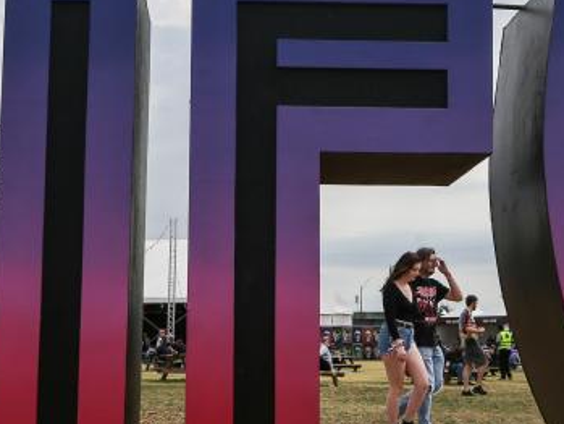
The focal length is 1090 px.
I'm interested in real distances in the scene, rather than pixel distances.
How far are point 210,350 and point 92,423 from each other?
51cm

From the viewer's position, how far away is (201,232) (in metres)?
4.14

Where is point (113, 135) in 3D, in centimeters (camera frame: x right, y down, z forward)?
(-65, -29, 416)

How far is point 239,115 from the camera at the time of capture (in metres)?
4.25

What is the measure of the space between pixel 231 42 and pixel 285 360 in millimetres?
1241

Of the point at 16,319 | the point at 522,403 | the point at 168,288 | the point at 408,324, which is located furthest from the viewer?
the point at 168,288

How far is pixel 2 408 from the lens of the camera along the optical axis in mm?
4029

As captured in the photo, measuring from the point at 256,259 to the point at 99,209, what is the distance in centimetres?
63

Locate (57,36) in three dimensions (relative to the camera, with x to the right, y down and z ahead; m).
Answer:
(-0.88, -0.69, 4.24)

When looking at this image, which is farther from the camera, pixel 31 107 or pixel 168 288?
pixel 168 288

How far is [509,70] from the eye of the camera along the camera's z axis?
16.2 feet

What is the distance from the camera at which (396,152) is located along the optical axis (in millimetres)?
4185

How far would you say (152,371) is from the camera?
81.0 feet

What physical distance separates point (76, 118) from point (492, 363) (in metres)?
28.3

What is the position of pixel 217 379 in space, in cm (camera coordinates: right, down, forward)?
(-24, 62, 409)

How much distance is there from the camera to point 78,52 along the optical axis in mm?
4237

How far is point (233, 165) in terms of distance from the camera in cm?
419

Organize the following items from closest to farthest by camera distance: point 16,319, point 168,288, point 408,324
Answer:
point 16,319, point 408,324, point 168,288

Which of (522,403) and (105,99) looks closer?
(105,99)

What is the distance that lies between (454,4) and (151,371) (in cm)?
2134

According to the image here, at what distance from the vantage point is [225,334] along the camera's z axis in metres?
4.10

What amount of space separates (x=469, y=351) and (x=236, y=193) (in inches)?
530

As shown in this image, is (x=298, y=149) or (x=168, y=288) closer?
(x=298, y=149)
